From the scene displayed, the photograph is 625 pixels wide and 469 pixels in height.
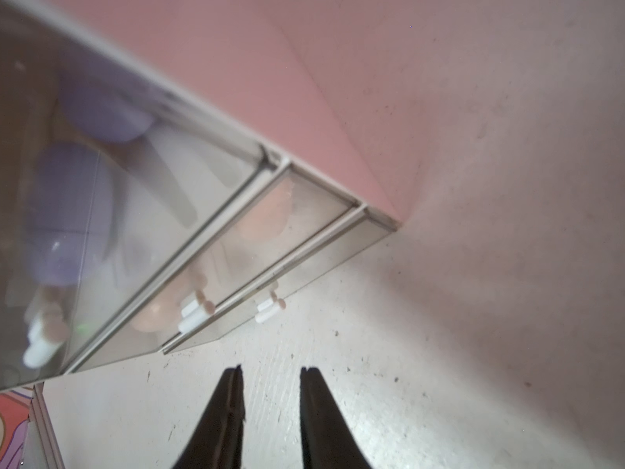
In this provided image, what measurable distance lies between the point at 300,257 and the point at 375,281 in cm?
4.9

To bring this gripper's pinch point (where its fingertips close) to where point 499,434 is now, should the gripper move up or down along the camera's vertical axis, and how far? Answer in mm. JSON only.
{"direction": "down", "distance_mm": 21}

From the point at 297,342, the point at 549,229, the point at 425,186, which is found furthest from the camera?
the point at 297,342

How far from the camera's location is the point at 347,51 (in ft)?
0.52

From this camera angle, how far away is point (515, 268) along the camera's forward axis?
0.11 metres

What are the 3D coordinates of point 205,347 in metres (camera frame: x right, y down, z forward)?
(-0.086, 0.084, 0.200)

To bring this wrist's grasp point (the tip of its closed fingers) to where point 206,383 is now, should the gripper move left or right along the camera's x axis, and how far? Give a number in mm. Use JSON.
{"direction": "left", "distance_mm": 71}

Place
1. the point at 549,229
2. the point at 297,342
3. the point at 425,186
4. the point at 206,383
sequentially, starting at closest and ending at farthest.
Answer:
the point at 549,229
the point at 425,186
the point at 297,342
the point at 206,383

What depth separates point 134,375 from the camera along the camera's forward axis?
0.25 metres

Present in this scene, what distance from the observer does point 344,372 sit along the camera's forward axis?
0.471 feet

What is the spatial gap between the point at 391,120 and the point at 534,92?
53mm

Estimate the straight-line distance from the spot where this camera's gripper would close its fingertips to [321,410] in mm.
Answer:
27

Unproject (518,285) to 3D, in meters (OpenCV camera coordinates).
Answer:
(0.078, 0.018, 0.113)

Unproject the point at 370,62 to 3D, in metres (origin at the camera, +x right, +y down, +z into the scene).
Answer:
(0.031, -0.089, 0.151)

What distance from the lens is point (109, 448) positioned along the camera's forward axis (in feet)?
0.88

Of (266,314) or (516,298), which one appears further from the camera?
(266,314)

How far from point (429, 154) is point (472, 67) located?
38 mm

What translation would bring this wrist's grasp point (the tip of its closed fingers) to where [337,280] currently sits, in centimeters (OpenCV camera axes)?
(2.5, -2.7, 5.5)

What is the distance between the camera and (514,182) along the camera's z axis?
0.382 feet

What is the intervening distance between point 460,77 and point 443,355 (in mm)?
116

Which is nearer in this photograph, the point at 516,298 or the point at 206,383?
the point at 516,298

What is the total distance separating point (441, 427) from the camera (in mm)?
121

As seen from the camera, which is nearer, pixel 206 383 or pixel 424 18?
pixel 424 18

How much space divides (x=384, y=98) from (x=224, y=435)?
153 mm

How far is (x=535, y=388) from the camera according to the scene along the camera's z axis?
0.11 m

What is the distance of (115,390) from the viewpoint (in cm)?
27.1

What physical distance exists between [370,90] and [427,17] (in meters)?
0.04
